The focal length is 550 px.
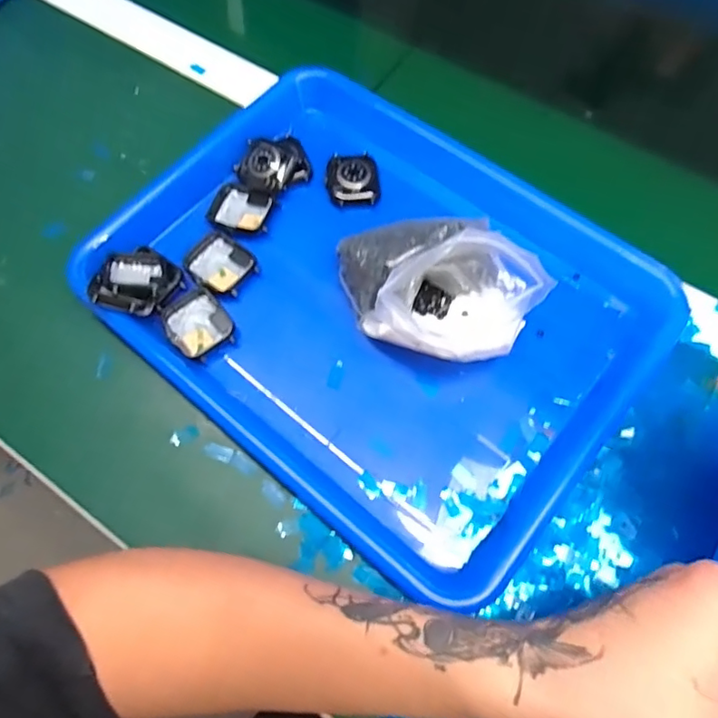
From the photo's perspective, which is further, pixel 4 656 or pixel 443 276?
pixel 443 276

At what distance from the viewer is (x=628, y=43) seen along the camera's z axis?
36.08 inches

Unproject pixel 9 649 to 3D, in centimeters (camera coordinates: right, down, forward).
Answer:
(-14.1, 11.7, 22.3)

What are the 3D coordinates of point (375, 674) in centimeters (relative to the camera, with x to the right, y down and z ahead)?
(0.7, 12.6, 22.0)

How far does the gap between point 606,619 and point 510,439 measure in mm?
135

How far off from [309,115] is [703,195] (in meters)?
0.34

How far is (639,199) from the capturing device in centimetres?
49.5

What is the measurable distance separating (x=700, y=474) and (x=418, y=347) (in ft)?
0.58

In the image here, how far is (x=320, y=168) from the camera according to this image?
40.7cm

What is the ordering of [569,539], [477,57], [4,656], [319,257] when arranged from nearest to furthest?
[4,656] → [569,539] → [319,257] → [477,57]

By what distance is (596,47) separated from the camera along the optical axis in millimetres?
949

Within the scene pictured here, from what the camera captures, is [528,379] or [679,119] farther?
[679,119]

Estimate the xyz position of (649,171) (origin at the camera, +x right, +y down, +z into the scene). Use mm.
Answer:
(254, -164, 483)

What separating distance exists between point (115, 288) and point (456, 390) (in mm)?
217

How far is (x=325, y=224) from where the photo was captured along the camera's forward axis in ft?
1.28

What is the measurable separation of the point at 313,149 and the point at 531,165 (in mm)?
219

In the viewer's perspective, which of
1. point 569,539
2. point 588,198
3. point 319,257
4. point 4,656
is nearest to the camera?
point 4,656

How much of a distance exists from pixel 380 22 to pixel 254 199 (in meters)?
1.55

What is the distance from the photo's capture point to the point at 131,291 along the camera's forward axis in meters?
0.34

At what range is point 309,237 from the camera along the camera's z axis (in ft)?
1.27

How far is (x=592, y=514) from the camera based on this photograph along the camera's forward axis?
0.32 metres

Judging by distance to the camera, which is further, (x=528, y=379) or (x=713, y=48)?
(x=713, y=48)

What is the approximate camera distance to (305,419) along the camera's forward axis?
0.34 m
